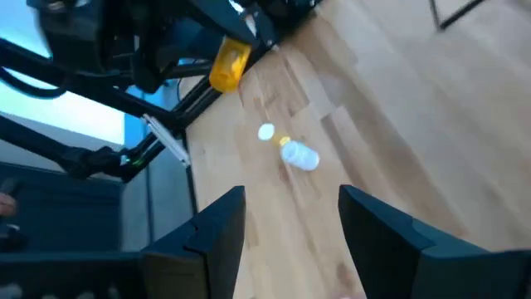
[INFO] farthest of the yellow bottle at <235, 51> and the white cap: The white cap
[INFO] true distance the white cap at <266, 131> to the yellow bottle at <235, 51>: 8.6 inches
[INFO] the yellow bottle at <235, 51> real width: 0.9 inches
